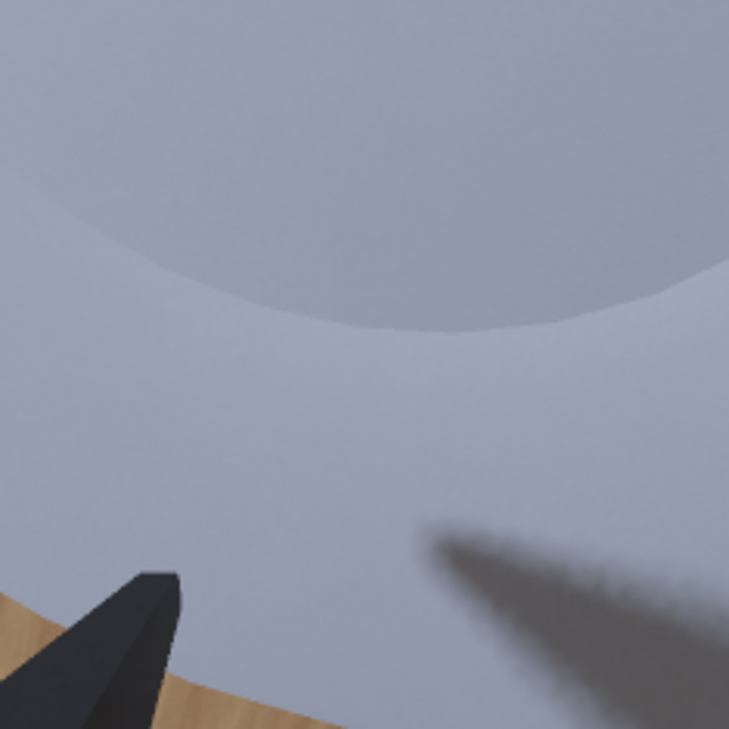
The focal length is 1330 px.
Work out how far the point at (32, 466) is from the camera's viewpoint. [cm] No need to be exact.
17 cm.
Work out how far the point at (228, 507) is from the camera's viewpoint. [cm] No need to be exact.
16 cm.
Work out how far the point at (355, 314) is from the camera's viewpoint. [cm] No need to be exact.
15 cm.
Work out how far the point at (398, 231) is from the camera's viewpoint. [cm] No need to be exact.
14 cm.
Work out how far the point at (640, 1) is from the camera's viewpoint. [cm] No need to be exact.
12 cm.
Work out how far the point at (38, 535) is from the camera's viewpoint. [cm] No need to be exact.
18 cm.
